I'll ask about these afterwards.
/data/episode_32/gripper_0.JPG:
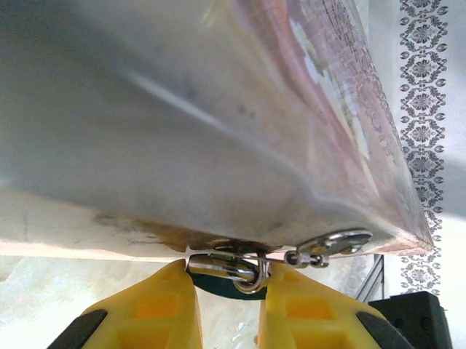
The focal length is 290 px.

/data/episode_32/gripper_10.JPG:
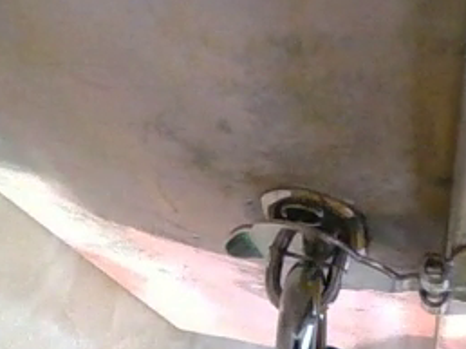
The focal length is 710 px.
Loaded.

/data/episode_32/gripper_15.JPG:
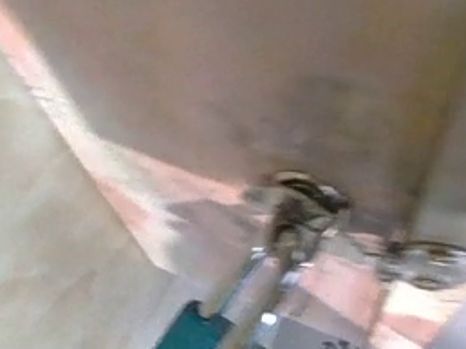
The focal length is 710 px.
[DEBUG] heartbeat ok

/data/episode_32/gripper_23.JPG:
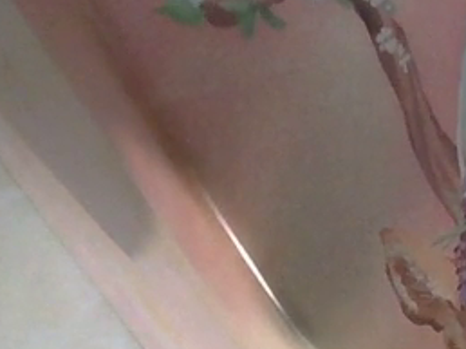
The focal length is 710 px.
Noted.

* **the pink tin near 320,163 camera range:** 7.4 centimeters.
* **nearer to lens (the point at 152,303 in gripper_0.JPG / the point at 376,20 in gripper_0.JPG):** The point at 152,303 in gripper_0.JPG.
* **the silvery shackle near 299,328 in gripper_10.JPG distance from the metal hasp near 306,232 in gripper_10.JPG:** 1.1 centimeters.
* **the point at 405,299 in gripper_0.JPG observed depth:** 16.6 centimeters.
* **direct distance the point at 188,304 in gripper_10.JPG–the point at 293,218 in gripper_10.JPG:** 8.1 centimeters.
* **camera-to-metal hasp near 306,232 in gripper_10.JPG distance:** 8.0 centimeters.
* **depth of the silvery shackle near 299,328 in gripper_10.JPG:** 7.8 centimeters.
